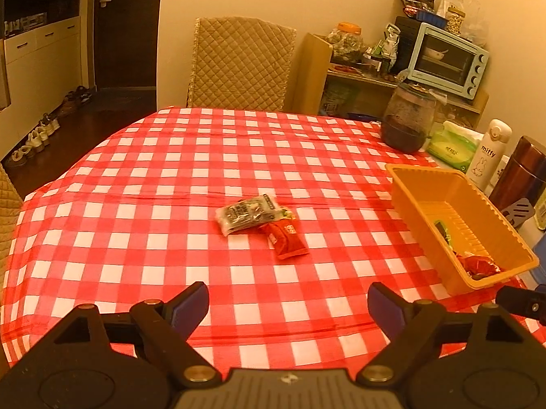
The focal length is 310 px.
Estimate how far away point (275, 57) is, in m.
1.187
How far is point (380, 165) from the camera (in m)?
0.646
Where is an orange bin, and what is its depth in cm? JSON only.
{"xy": [426, 195], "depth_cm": 56.1}
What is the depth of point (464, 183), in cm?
55.0
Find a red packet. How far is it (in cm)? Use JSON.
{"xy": [281, 233], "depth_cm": 39.8}
